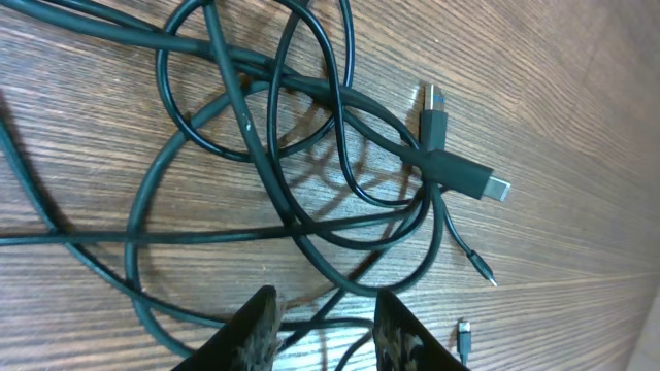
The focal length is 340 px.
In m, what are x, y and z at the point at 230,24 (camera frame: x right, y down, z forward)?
(-0.035, -0.057, 0.116)

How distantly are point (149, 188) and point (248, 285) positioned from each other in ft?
0.193

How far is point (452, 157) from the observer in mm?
131

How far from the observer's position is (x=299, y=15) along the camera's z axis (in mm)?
117

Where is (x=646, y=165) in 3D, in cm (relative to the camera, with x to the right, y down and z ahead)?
(34.4, -2.3, 36.1)

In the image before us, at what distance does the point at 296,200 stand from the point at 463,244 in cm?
12.3

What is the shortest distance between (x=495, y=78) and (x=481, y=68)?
1.5 cm

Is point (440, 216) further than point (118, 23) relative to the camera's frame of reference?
Yes

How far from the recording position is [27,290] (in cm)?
10.4

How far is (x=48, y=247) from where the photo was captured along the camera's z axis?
10.4cm

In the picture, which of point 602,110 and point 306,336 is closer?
point 306,336

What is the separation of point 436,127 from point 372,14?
2.40 inches

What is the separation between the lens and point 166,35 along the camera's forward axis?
4.04 inches

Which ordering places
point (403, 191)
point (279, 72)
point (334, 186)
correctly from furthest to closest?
1. point (403, 191)
2. point (334, 186)
3. point (279, 72)

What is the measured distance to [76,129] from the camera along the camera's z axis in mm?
101

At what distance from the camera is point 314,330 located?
0.555 feet

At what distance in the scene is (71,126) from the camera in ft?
0.327
